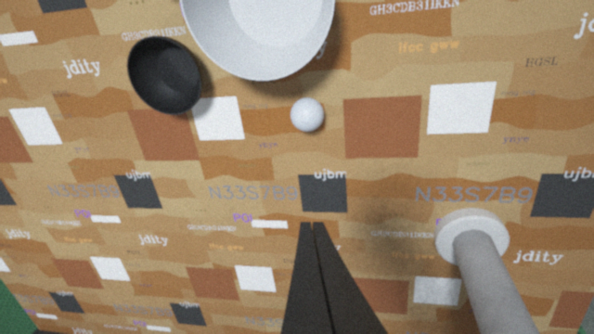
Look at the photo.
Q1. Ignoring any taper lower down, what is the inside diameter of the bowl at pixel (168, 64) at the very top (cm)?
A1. 8.9

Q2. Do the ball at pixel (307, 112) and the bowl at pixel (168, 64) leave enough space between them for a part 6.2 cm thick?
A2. yes

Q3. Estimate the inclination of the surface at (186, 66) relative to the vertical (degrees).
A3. 90

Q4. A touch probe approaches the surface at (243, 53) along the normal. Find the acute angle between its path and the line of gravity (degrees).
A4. 76

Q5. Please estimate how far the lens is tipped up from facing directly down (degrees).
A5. 32

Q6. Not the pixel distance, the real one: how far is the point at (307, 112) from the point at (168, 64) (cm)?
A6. 19.0

